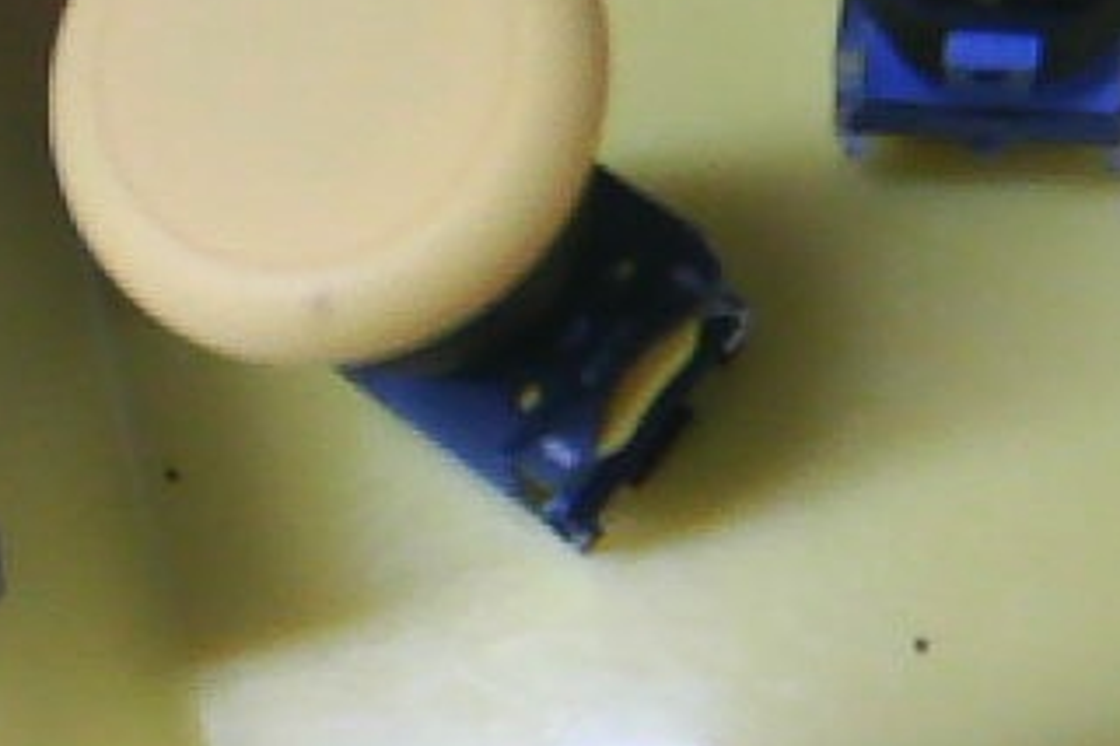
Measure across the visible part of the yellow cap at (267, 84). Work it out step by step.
True span ≈ 3.8 cm
Edge pixels: (54, 84), (603, 84)
Span in the image = 603 − 54 = 549 px
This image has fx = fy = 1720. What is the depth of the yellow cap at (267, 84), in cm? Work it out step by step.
Depth = focal length × true span / span in the image = 1720 × 3.8 / 549 = 11.9 cm
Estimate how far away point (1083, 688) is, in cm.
17.4
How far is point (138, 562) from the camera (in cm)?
19.1
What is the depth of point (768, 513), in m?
0.18
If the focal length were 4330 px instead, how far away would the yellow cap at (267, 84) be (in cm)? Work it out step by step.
Depth = focal length × true span / span in the image = 4330 × 3.8 / 549 = 30.0 cm
